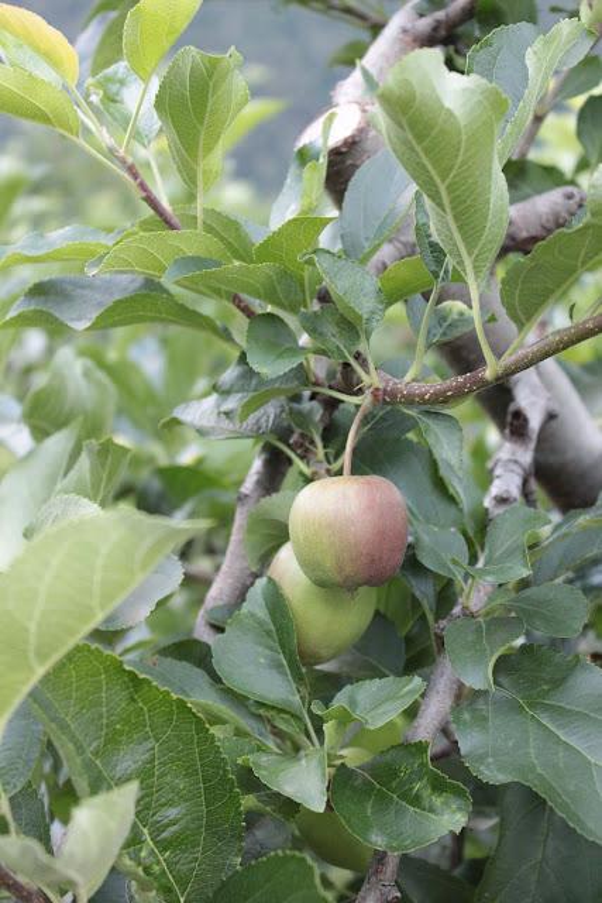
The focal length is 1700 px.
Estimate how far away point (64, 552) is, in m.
0.600
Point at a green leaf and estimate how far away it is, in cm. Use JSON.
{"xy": [150, 754], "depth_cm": 69.6}
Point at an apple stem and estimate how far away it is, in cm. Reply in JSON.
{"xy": [355, 433], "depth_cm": 82.9}
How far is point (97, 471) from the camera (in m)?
0.870
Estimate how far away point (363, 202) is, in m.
0.873
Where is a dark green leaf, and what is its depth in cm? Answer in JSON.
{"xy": [399, 800], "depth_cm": 74.8}
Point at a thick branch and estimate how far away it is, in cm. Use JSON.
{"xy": [236, 548], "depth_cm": 93.8}
